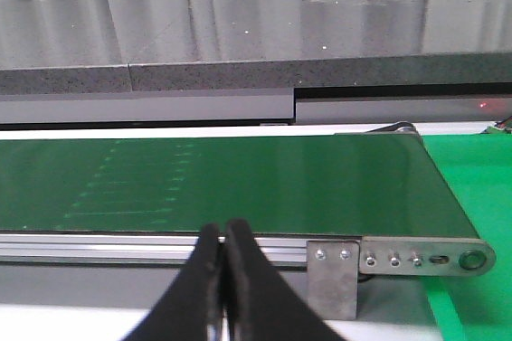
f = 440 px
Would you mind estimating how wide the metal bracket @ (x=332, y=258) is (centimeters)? My estimate is 3.1 cm.
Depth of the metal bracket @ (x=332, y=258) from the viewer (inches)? Its depth is about 11.3 in.
